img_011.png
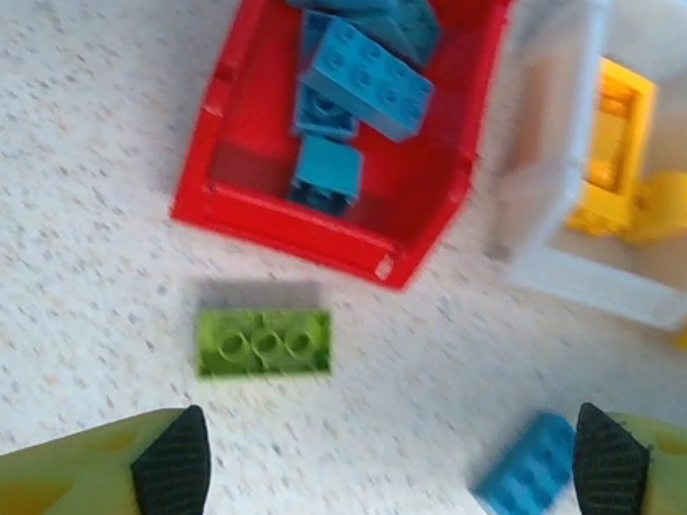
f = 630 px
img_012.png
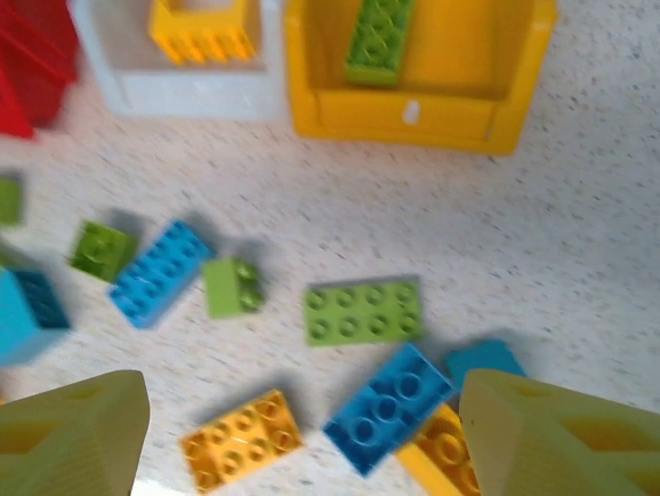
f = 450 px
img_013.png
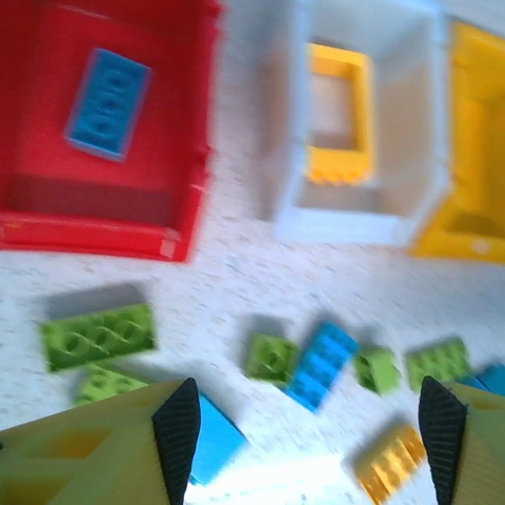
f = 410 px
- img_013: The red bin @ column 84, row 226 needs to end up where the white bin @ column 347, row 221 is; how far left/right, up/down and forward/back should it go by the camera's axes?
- right by 157 mm, up by 8 mm, forward by 69 mm
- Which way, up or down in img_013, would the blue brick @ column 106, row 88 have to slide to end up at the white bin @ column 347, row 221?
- down
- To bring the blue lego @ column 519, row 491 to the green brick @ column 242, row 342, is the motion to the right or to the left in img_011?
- left
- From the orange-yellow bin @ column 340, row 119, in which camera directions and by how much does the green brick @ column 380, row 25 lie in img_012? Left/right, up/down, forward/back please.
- right by 26 mm, up by 62 mm, forward by 23 mm
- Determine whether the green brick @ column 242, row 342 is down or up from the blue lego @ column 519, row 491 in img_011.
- up
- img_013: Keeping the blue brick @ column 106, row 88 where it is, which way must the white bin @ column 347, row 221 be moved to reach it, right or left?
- left
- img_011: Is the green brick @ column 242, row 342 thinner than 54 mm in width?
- yep
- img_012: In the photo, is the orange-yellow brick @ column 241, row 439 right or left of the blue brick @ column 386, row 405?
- left
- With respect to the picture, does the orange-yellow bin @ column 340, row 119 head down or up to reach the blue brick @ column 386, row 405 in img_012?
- down
